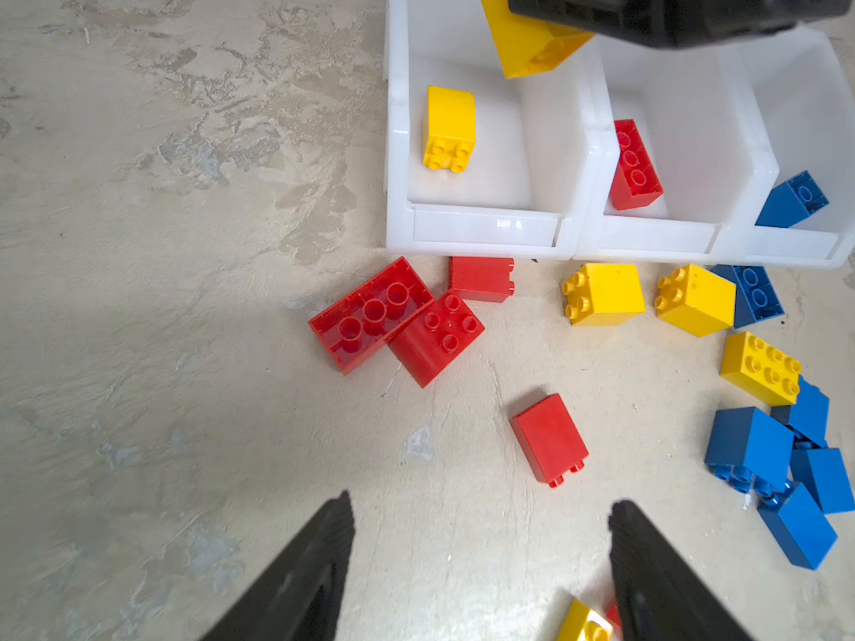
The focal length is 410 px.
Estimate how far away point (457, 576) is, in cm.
21.6
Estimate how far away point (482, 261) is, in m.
0.26
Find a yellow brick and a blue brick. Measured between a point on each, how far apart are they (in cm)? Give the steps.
Yellow brick: at (602, 291), depth ≈ 26.0 cm
Blue brick: at (820, 469), depth ≈ 27.8 cm
Difference across the image ≈ 19.3 cm
Depth difference = 27.8 - 26.0 = 1.8 cm
Straight-line distance = sqrt(difference across the image^2 + depth difference^2) = sqrt(19.3^2 + 1.8^2) = 19.4 cm
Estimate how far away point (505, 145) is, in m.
0.31
